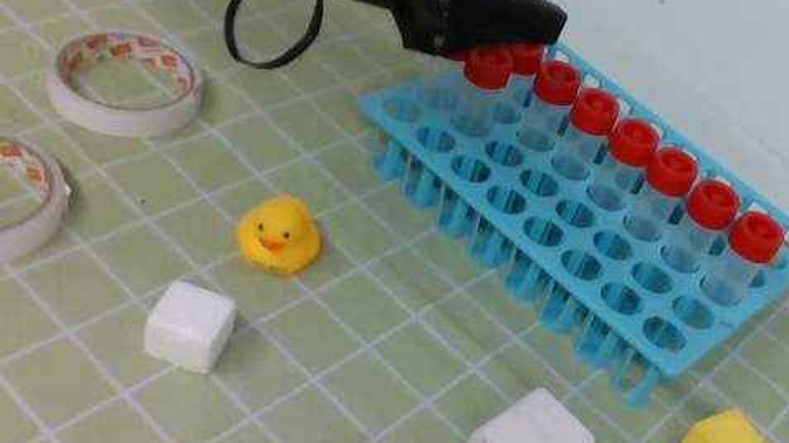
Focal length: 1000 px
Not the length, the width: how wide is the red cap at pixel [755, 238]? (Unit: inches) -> Around 1.1 in, I'd say.
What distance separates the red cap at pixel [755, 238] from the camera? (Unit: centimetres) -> The camera is 57.4 cm from the red cap at pixel [755, 238].
